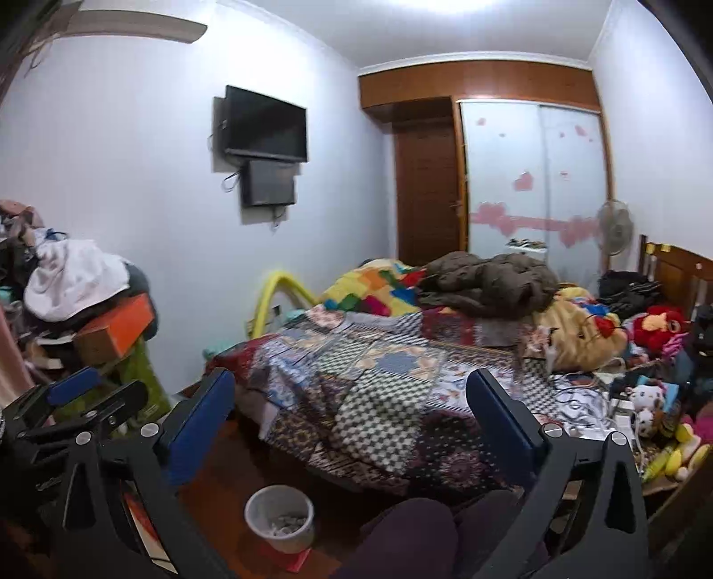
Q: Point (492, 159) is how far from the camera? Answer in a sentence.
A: Point (492, 159) sits about 2.04 m away.
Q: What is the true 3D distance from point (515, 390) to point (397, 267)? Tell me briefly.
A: Just about 1.04 m.
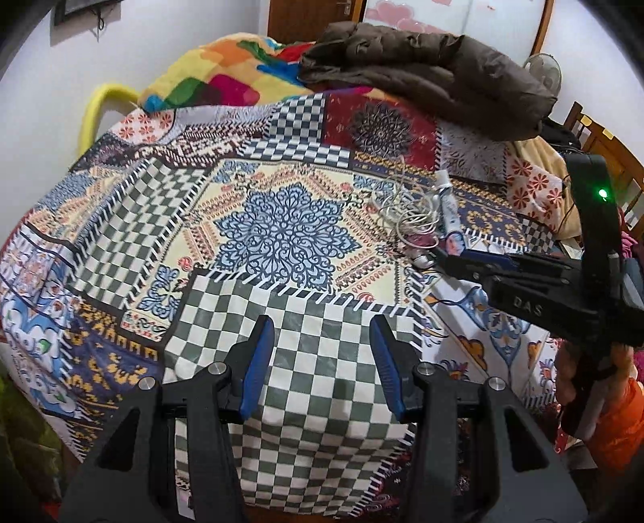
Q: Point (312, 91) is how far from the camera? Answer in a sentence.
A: Point (312, 91) sits about 0.46 m away.
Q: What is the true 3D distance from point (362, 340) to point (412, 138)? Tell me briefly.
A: Just about 0.36 m.
